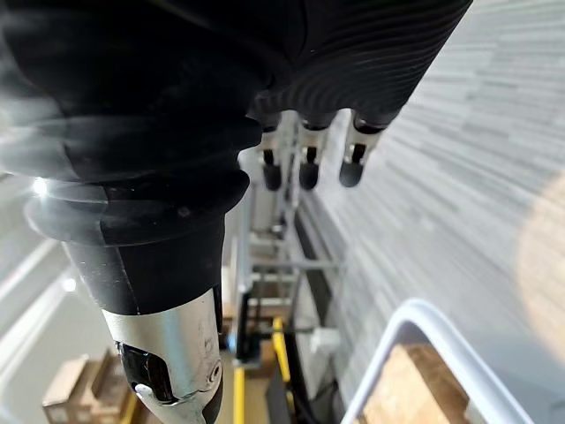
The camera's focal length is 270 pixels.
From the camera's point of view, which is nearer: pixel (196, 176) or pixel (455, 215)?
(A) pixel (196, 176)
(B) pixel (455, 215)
(A)

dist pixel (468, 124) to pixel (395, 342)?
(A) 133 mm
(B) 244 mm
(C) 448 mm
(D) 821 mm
(D)

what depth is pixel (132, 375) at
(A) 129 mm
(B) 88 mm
(B)

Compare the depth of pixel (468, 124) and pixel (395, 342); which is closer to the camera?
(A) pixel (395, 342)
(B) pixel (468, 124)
(A)

